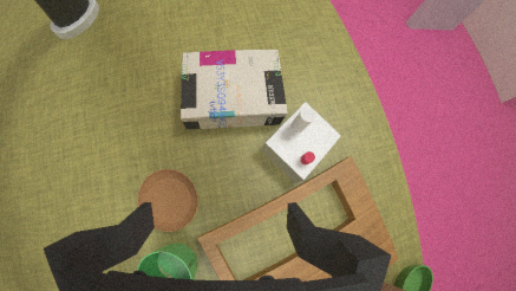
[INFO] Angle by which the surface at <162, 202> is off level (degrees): 0 deg
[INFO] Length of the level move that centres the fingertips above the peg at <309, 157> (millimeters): 98 mm
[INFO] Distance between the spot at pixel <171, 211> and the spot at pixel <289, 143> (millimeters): 147 mm
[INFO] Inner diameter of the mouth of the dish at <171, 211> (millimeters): 66 mm
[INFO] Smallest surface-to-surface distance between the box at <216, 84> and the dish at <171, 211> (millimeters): 49 mm
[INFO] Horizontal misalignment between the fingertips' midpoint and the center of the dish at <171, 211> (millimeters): 60 mm
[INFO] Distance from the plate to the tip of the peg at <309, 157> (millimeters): 15 mm
